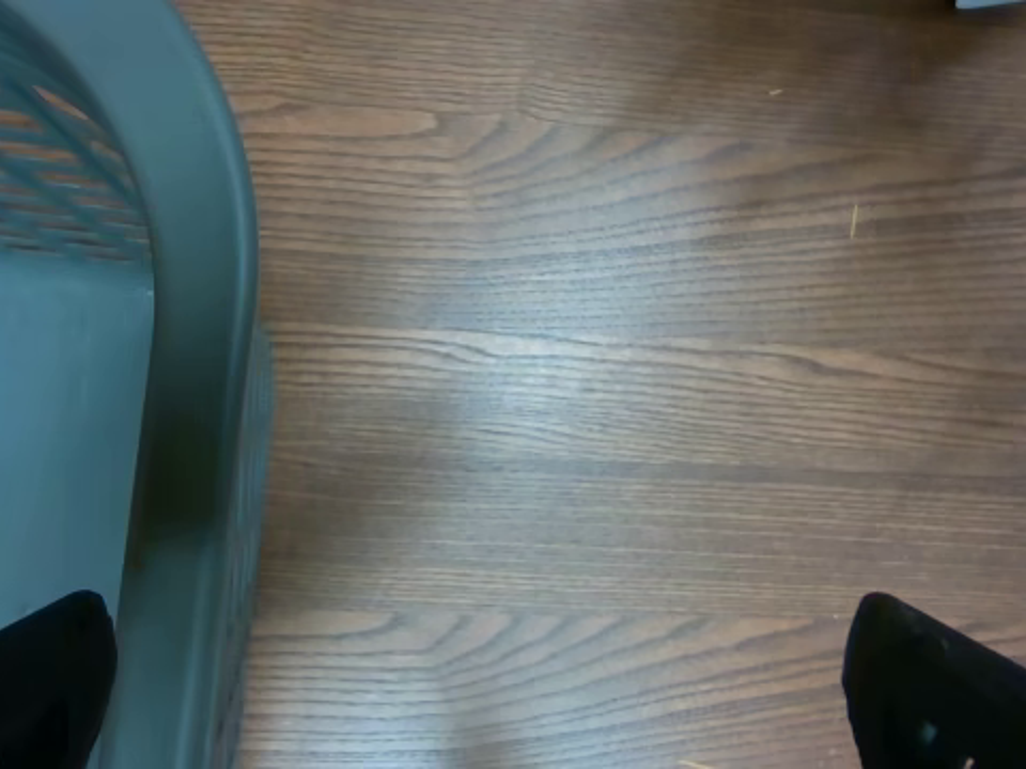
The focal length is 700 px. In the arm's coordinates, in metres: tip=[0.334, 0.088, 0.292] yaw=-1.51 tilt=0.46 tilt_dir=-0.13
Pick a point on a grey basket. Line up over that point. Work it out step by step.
Grey basket: at (50, 462)
Where the gripper would land: (416, 445)
Gap right in the picture ≈ -0.192 m
Gap up in the picture ≈ -0.008 m
Picture right, in the arm's axes = (cos(yaw), sin(yaw)) = (cos(-1.51), sin(-1.51)) = (0.061, -0.998)
Picture up, in the arm's axes = (-sin(yaw), cos(yaw)) = (0.998, 0.061)
Move = gap right * picture right + gap up * picture up = -0.192 * (0.061, -0.998) + (-0.008) * (0.998, 0.061) = (-0.020, 0.191) m
New position = tip + move = (0.334, 0.088) + (-0.020, 0.191) = (0.314, 0.279) m
Length of the move = sqrt((-0.020)^2 + 0.191^2) = 0.192 m
Lined up already (within 0.02 m)? 0.192 >= 0.02, so no
